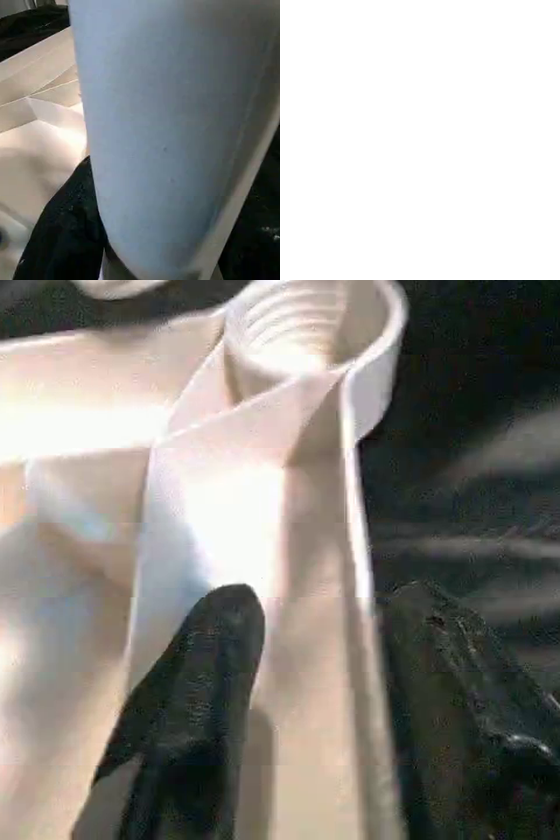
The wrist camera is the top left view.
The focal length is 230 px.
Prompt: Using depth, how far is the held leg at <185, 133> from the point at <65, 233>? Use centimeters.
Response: 4.1 cm

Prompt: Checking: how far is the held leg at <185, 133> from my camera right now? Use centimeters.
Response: 5.0 cm

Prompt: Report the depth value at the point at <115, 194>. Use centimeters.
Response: 6.3 cm

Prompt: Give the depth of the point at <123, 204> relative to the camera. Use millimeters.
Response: 63 mm

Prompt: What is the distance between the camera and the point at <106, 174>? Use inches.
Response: 2.5 in

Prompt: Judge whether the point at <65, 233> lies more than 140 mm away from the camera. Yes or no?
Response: No

